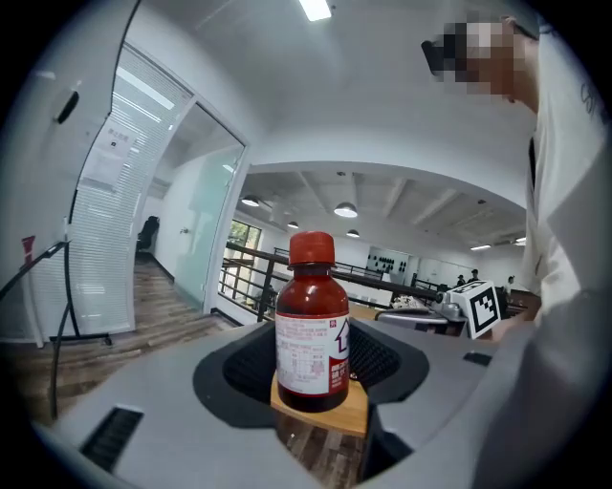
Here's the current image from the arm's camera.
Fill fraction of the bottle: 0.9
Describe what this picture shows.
A brown bottle with a red cap and a white and red label stands in front of a gripper, in a bright indoor space with a railing, glass partitions and a person on the right whose face is pixelated.

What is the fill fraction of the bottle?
The bottle's fill fraction is 0.9.

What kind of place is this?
It looks like an indoor office or workspace with a wood-look floor, glass partitions and a railing.

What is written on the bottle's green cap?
The cap is red, not green.

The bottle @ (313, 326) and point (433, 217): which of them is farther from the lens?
That's point (433, 217).

